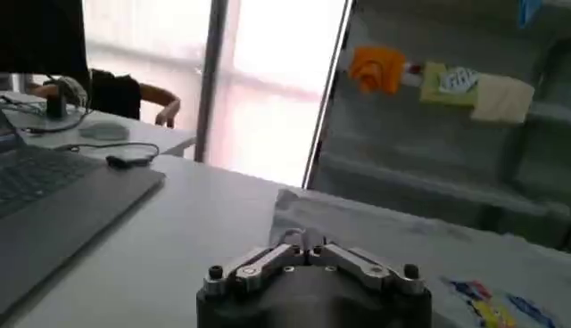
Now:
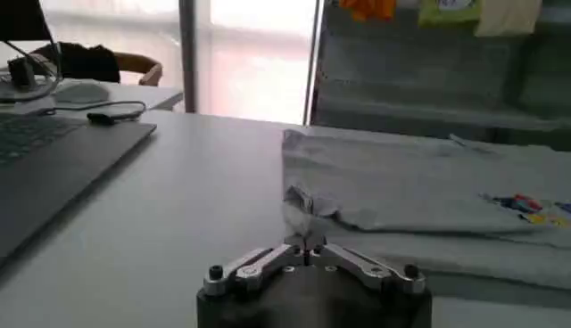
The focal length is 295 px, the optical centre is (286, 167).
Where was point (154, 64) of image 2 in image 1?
[174, 99]
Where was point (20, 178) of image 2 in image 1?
[41, 218]
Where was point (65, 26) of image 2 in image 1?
[99, 52]
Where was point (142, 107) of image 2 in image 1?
[155, 151]
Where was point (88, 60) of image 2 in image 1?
[115, 88]
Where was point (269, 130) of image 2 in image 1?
[268, 188]
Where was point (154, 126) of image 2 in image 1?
[163, 174]
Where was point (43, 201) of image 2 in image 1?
[57, 245]
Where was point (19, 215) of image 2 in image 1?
[35, 256]
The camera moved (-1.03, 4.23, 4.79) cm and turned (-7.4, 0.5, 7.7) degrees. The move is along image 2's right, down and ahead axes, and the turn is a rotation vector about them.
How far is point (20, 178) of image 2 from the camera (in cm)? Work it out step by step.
Match in image 1: (41, 218)
Lens distortion: small
With the camera's turn undone = (41, 218) rotated by (7.4, -0.5, -7.7) degrees = (48, 212)
Disparity in y = 212 - 178 = 34 px
Pixels from centre = 212 - 167 = 45 px
Depth = (focal length * move down - pixels from centre * move ahead) / disparity = (295 * 4.23 - 45 * 4.79) / 34 = (1247.85 - 215.55) / 34 = 1032.3 / 34 = 30.4 cm
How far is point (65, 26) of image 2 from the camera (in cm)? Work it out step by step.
Match in image 1: (99, 52)
Lens distortion: small
With the camera's turn undone = (99, 52) rotated by (7.4, -0.5, -7.7) degrees = (67, 34)
Disparity in y = 34 - 26 = 8 px, too small to triangulate
Depth by eye ~ 164.7 cm
